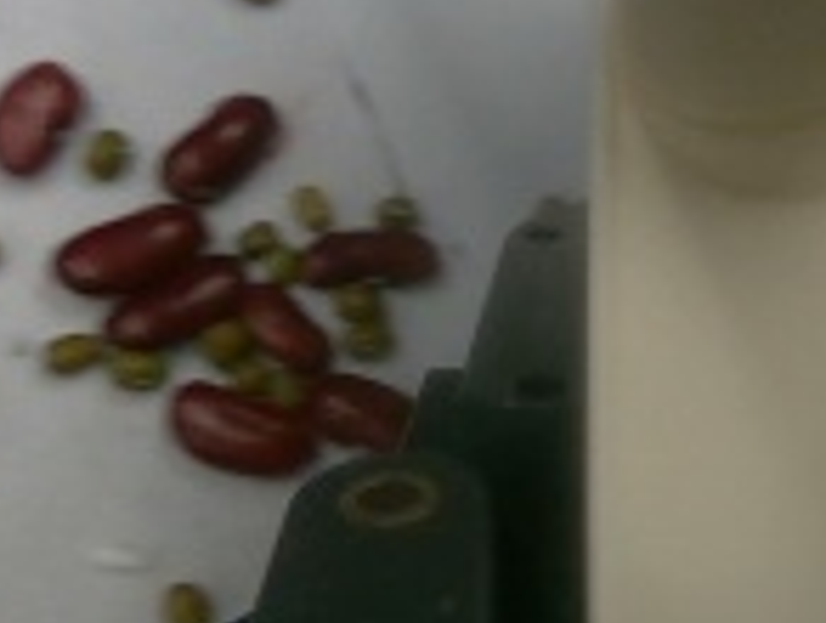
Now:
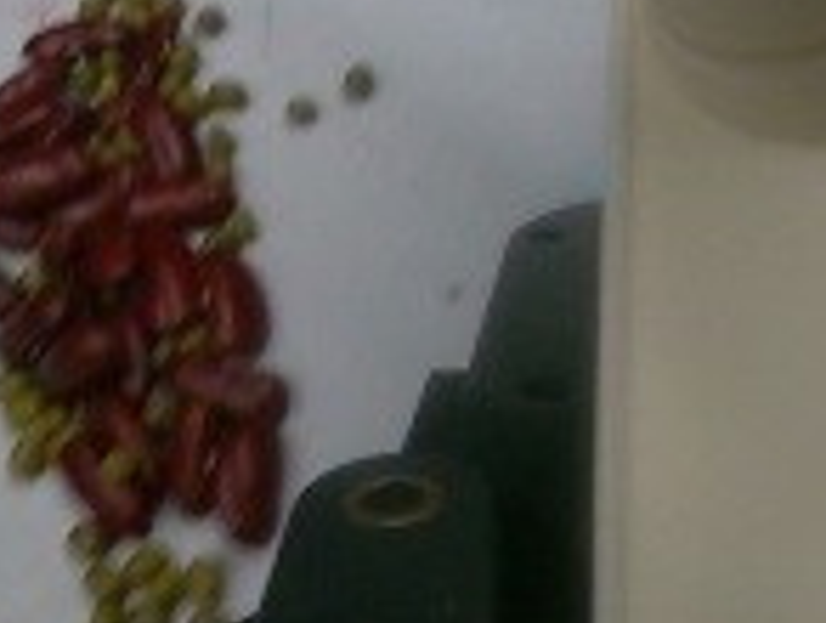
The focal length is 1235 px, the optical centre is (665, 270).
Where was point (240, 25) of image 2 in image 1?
hidden
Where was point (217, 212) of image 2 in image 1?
hidden
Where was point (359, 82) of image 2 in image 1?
hidden
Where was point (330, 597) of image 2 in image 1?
on the gripper
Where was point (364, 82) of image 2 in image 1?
hidden
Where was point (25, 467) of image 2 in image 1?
out of view
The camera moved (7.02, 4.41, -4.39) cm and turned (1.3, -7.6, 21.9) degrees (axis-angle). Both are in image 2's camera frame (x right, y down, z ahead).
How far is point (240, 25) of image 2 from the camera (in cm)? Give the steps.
In image 1: hidden, so can't triangulate
Depth ~ 19.5 cm
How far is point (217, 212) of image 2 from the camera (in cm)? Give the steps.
In image 1: hidden, so can't triangulate
Depth ~ 17.4 cm
